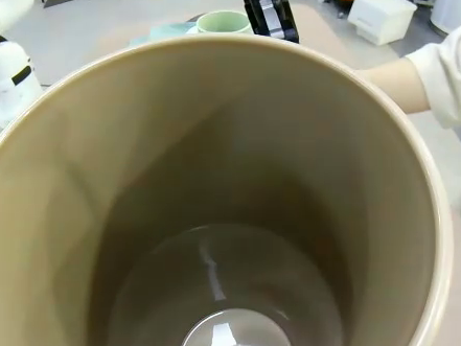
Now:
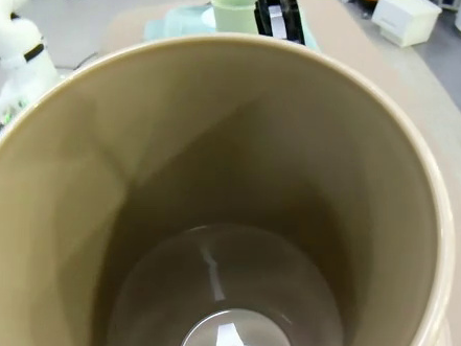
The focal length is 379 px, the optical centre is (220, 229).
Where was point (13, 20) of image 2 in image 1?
[0, 43]
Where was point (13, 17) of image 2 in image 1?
[0, 40]
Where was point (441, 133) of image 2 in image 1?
[420, 129]
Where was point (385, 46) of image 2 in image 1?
[361, 45]
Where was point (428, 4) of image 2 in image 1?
[403, 2]
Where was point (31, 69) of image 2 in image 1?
[19, 91]
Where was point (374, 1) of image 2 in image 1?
[350, 0]
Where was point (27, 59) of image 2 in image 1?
[15, 82]
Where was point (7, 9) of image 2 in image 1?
out of view
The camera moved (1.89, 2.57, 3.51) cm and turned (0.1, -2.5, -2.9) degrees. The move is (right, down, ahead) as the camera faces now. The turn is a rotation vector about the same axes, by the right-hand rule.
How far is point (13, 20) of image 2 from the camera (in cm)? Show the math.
Same point in image 1: (0, 43)
Lens distortion: too large to triangulate
Depth ~ 63.8 cm
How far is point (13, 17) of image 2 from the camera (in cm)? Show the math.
Same point in image 1: (0, 40)
Lens distortion: too large to triangulate
Depth ~ 64.4 cm
